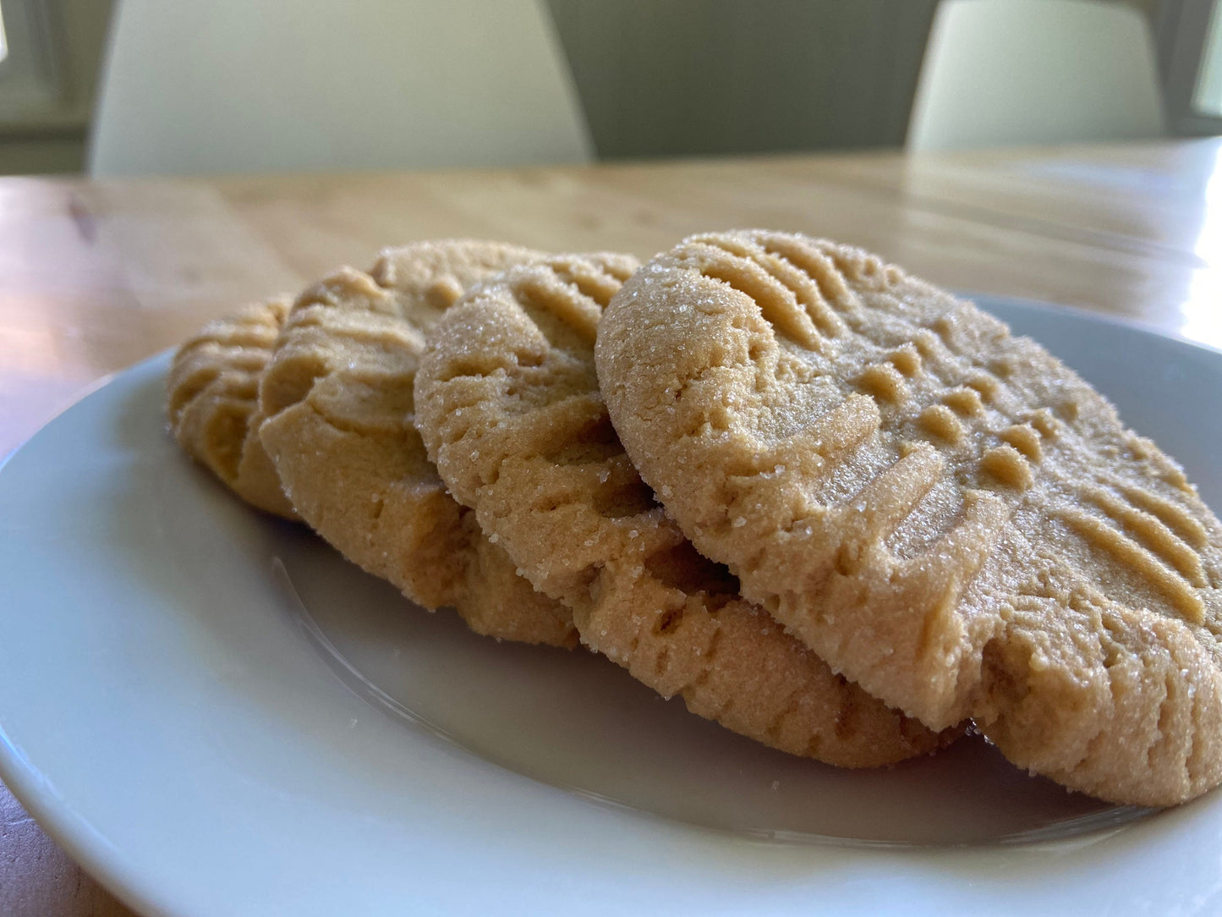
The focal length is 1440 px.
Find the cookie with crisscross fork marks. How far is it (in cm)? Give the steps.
Location: (615, 522)
Opposite edges: (446, 313), (842, 765)
Size in the image = √((842 − 446)² + (765 − 313)²) = 601 px
Actual size ≈ 6.0 cm
Distance from the camera = focal length × actual size ÷ size in the image = 1440 × 6.0 ÷ 601 = 14.4 cm
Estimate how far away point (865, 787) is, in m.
0.142
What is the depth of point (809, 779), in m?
0.143
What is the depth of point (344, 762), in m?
0.132
